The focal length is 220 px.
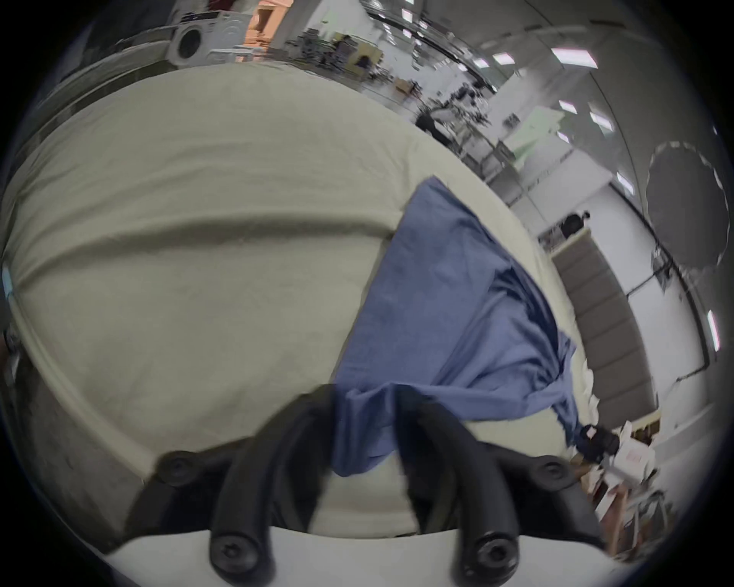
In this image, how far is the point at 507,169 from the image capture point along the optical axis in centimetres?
320.7

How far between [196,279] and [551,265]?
1.503 meters

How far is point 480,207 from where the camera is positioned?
19.68 inches

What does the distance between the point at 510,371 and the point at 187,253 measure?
321mm

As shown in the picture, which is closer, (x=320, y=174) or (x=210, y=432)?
(x=210, y=432)

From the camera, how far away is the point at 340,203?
0.192 metres

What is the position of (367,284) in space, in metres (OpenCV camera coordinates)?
(0.000, -0.008, 0.164)

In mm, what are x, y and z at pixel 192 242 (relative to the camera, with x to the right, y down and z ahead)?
(-109, -32, 105)

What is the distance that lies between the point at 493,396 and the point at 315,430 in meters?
0.181

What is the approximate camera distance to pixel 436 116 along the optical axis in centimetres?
284.7

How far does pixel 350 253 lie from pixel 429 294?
0.081 m

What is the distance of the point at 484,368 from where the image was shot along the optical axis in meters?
0.186

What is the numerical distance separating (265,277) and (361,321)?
68 mm

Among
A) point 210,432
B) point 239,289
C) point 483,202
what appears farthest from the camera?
point 483,202

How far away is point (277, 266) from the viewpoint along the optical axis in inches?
5.17

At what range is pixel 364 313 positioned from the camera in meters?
0.150

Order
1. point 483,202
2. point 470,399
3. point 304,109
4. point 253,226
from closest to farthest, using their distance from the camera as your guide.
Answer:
point 253,226
point 470,399
point 304,109
point 483,202

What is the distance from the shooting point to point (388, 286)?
0.573 ft

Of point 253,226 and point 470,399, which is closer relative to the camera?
point 253,226

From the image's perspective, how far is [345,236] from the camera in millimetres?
174

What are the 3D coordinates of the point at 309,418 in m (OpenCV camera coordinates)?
(-0.022, 0.048, 0.074)

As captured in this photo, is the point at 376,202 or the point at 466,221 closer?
the point at 376,202

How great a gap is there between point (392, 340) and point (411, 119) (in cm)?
512.2
